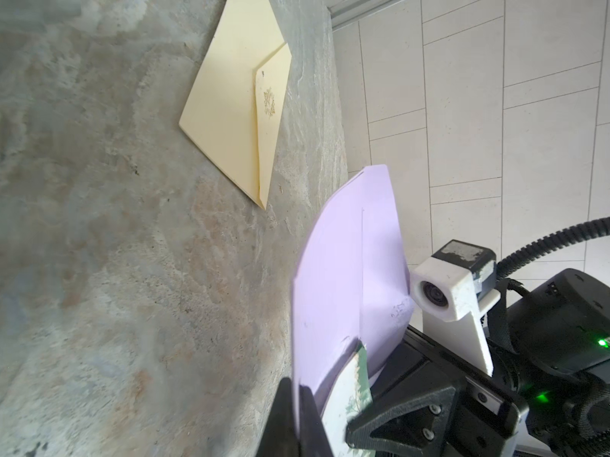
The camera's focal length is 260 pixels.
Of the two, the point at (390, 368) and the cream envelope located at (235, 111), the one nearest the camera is the point at (390, 368).
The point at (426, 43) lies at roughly 0.572 metres from the camera.
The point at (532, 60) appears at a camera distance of 0.519 metres.
